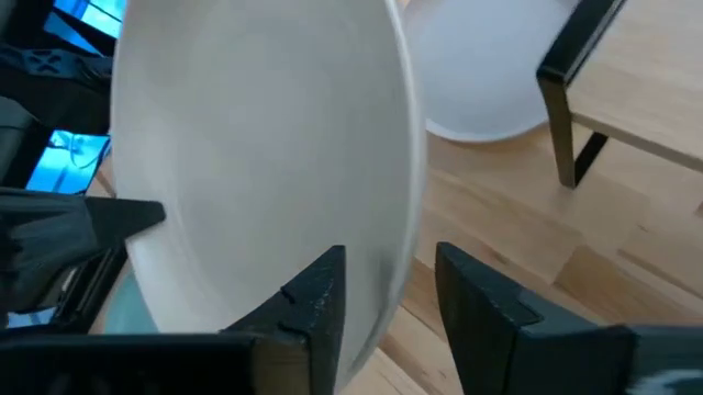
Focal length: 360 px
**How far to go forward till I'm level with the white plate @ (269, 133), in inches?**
3.1

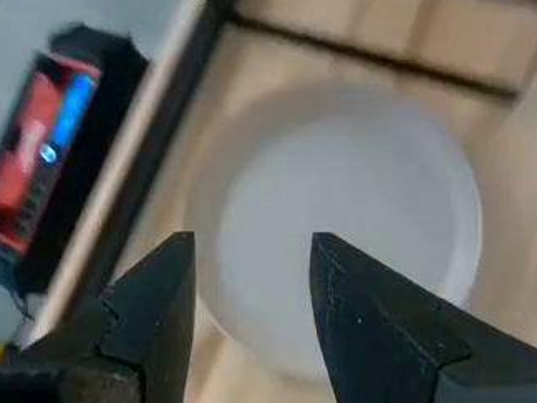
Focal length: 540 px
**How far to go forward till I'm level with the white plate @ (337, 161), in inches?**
9.5

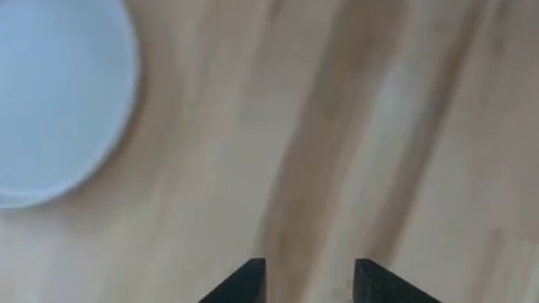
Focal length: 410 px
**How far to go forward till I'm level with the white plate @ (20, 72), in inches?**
8.5

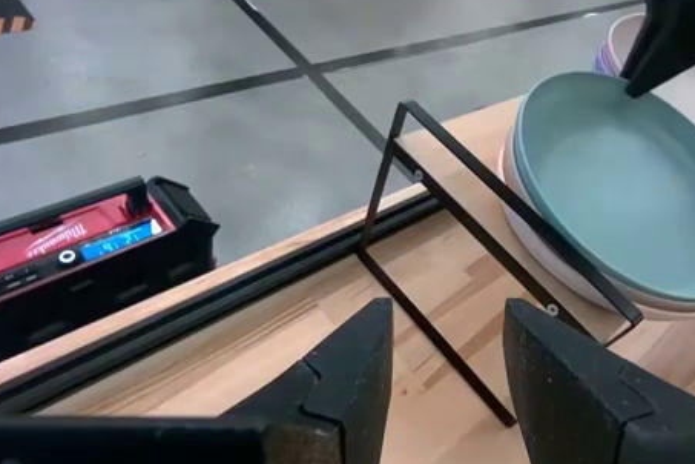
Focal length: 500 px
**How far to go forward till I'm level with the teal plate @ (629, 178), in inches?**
10.1

